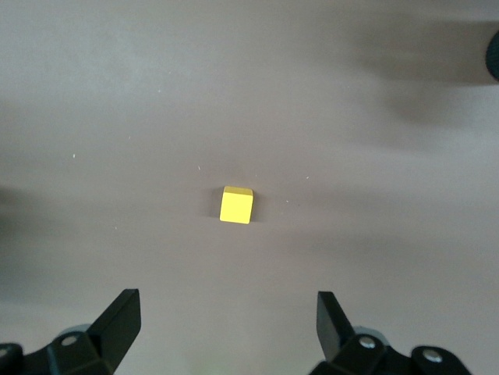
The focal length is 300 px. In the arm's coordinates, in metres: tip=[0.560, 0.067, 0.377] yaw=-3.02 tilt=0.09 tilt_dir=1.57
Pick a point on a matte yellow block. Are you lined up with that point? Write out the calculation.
Matte yellow block: pixel (238, 198)
Where the gripper would land: (245, 178)
Gap right in the image ≈ -0.012 m
Gap up in the image ≈ -0.025 m
Image right, in the arm's axes = (cos(yaw), sin(yaw)) = (cos(-3.02), sin(-3.02)) = (-0.993, -0.121)
Image up, in the arm's axes = (-sin(yaw), cos(yaw)) = (0.121, -0.993)
Move = gap right × image right + gap up × image up = -0.012 × (-0.993, -0.121) + (-0.025) × (0.121, -0.993) = (0.009, 0.026) m
Target = tip + move = (0.560, 0.067) + (0.009, 0.026) = (0.569, 0.093) m
Distance to move = √(0.009² + 0.026²) = 0.028 m
Lined up (within 0.02 m)? 0.028 ≥ 0.02, so no
